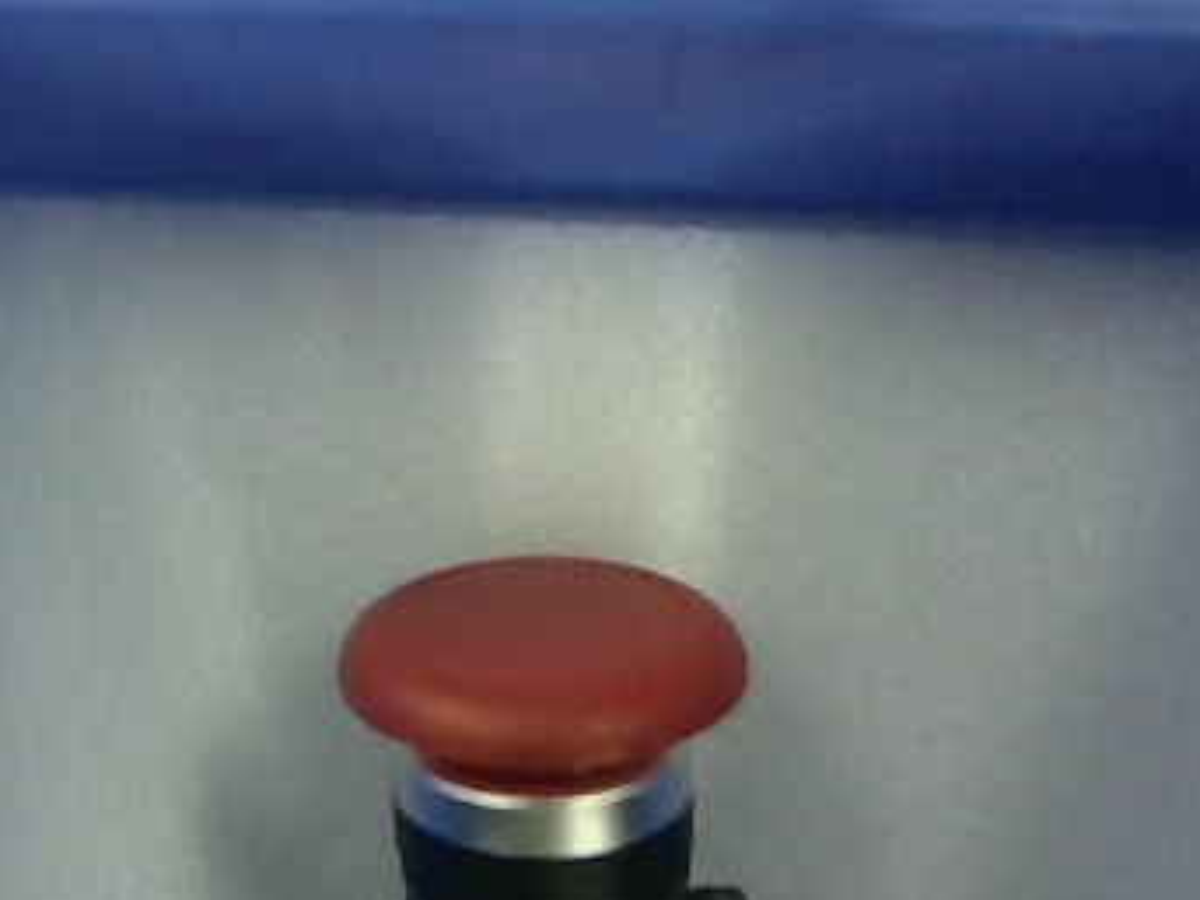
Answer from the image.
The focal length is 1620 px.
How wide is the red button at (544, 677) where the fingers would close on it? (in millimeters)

39 mm

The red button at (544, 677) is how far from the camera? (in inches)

5.8 in

